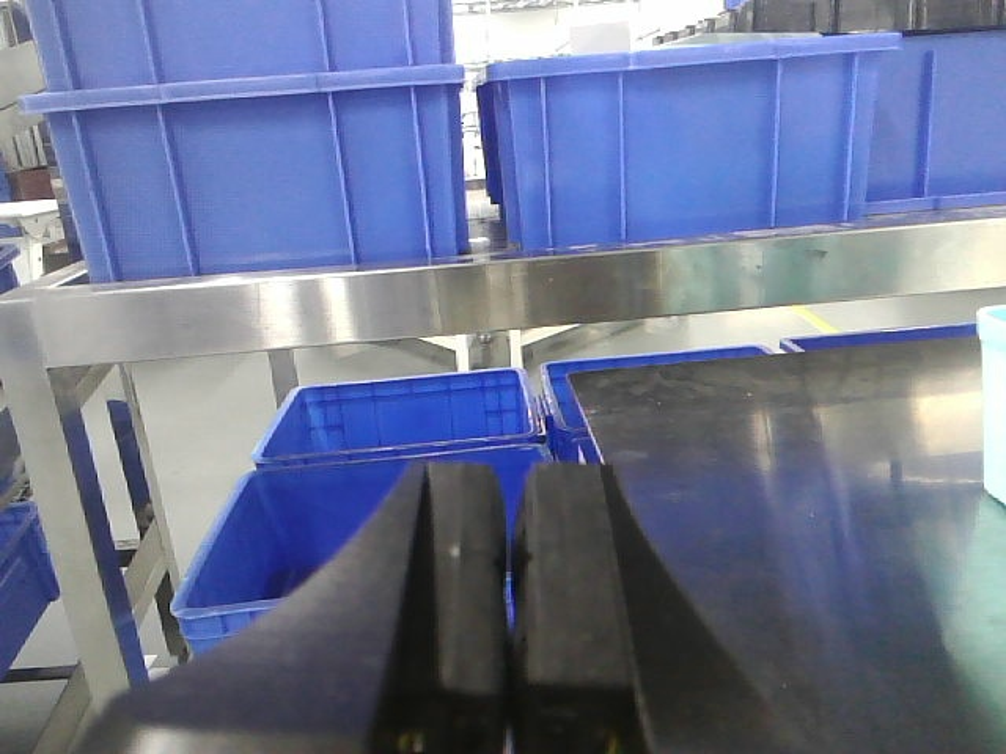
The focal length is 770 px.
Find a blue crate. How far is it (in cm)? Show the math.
Location: (326, 168)
Edges: (68, 189), (461, 161)
Size in pixels = √((461 − 68)² + (189 − 161)²) = 394 px
Physical size ≈ 32.6 cm
Depth = focal length × physical size / size in pixels = 770 × 32.6 / 394 = 63.7 cm
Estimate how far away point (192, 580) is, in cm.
83.5
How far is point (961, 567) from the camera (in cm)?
36.4
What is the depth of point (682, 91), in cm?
66.3
